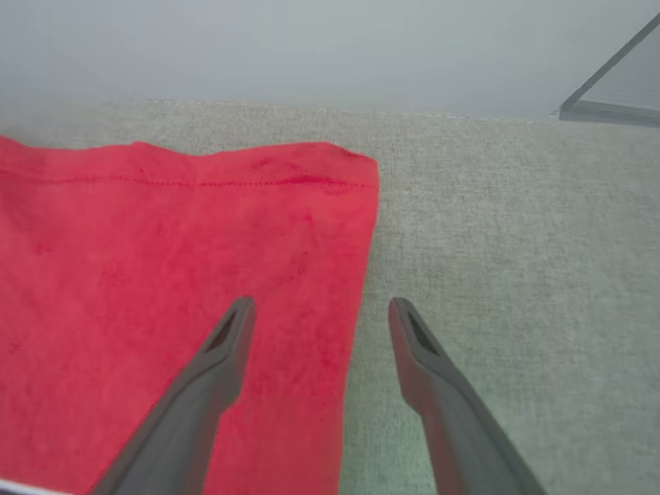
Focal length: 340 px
Q1. Depth comparison between pixel 584,185 and pixel 119,290: which is farther?
A1. Pixel 584,185

Q2. What's the depth to pixel 250,184 (cm)? No need to be exact.
A2. About 18 cm

Q3. What distance separates pixel 111,271 from the camera (cm)? No need to be exact.
A3. About 16 cm

Q4. What's the camera's distance to pixel 485,386 (cm)? No need to be exact.
A4. About 15 cm

Q5. When you look at this picture and think about how far things are from the camera, which would you say is nearer, pixel 188,344 or pixel 415,44?
A5. Pixel 188,344

